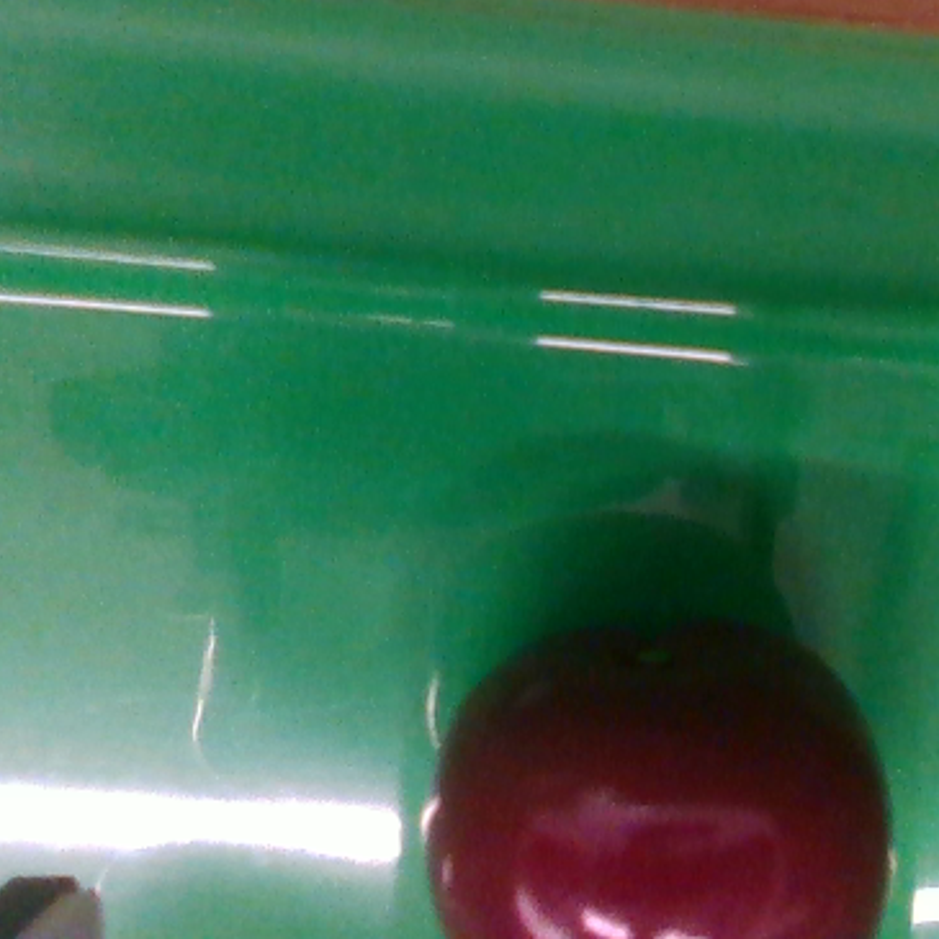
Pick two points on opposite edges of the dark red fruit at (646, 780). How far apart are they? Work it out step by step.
Actual size ≈ 5.0 cm
Edge pixels: (438, 780), (881, 780)
Size in pixels = 881 − 438 = 443 px
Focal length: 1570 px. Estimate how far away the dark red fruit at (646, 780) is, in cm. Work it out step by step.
Depth = focal length × actual size ÷ size in pixels = 1570 × 5.0 ÷ 443 = 17.7 cm
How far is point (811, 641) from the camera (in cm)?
20.9
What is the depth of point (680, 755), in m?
0.17
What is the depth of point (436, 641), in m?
0.20
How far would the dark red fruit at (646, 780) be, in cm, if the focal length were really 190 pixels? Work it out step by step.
Depth = focal length × actual size ÷ size in pixels = 190 × 5.0 ÷ 443 = 2.1 cm
